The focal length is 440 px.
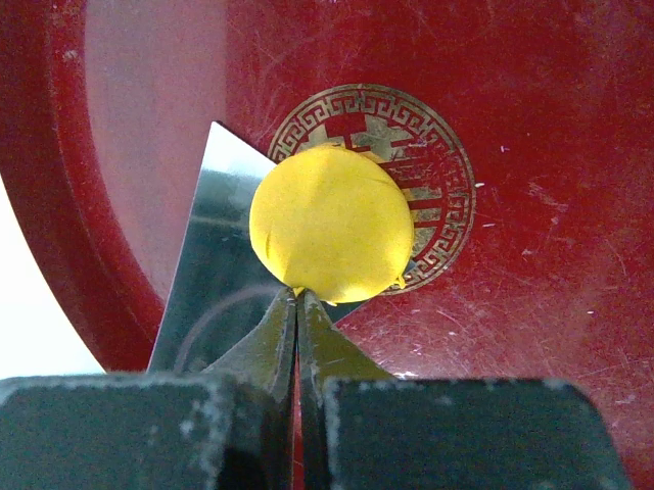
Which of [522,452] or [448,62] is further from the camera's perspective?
[448,62]

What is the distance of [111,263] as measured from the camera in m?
0.205

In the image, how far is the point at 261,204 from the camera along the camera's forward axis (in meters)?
0.138

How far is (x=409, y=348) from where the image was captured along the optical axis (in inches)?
6.29

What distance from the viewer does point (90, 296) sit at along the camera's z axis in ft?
0.663

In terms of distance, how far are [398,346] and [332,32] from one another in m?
0.107

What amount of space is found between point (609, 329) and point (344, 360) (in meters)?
0.089

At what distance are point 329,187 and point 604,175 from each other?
2.79 inches

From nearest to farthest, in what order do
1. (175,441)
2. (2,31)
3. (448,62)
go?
(175,441)
(448,62)
(2,31)

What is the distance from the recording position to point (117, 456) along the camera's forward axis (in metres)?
0.030

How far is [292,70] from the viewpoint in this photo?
0.443ft

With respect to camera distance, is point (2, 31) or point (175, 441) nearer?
point (175, 441)

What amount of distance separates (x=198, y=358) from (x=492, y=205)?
0.481 ft

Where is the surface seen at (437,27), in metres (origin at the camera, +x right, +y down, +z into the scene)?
(0.029, -0.057, 0.116)

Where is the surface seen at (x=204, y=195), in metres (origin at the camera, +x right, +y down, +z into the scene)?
(-0.048, -0.019, 0.169)

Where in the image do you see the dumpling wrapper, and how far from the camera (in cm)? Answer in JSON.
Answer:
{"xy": [333, 226], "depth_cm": 13.0}

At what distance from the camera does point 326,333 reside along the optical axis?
10.2 cm

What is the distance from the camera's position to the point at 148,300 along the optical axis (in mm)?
207
